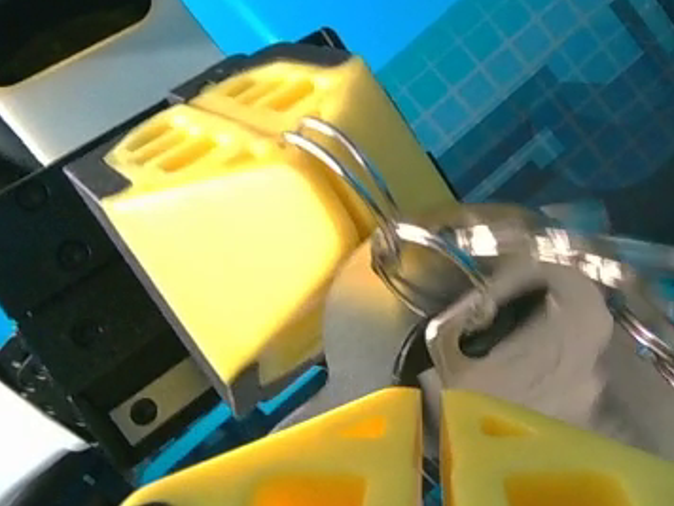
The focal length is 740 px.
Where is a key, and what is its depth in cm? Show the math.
Location: (532, 355)
Opposite edges: (448, 309), (602, 354)
Size in pixels = √((602 - 448)² + (354 - 309)²) = 160 px
Actual size ≈ 2.1 cm
Depth = focal length × actual size / size in pixels = 740 × 2.1 / 160 = 9.7 cm
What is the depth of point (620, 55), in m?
0.782
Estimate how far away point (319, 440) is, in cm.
7.5
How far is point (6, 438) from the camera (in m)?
0.355
